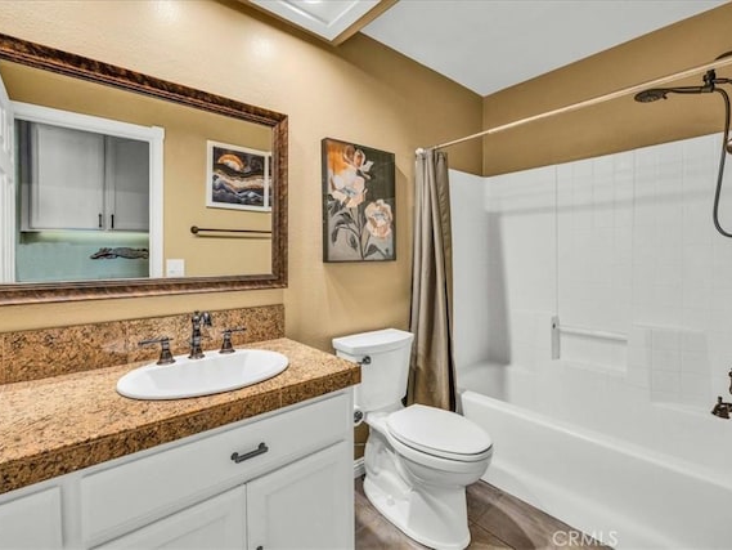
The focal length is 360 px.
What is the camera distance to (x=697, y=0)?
5.89ft

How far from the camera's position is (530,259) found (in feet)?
8.36

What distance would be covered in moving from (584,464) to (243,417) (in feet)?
5.02

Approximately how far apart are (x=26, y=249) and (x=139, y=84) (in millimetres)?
671

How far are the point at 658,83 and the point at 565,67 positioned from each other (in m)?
1.19

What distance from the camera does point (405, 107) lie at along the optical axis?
223 centimetres

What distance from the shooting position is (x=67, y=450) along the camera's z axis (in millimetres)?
716

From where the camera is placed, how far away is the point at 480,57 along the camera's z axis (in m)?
2.28

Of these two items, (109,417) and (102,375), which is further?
(102,375)

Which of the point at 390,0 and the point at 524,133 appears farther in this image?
the point at 524,133

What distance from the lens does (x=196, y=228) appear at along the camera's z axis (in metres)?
1.44

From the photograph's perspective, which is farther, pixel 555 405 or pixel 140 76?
pixel 555 405

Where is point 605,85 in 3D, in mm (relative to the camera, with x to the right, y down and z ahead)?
(1477, -1166, 2252)

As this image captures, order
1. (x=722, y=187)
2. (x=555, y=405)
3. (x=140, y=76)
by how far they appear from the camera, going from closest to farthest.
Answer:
(x=140, y=76)
(x=722, y=187)
(x=555, y=405)

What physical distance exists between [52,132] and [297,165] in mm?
890

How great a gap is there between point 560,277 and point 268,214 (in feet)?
6.27

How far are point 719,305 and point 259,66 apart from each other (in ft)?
8.21

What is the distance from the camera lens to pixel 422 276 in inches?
81.8

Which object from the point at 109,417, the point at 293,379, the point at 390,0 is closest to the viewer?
the point at 109,417

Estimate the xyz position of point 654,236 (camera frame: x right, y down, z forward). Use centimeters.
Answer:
(161, -21, 204)

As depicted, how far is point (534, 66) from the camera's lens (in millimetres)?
2389

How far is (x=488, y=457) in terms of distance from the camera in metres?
1.44

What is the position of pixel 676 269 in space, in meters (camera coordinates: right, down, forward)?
(1.67, -0.03, 1.96)
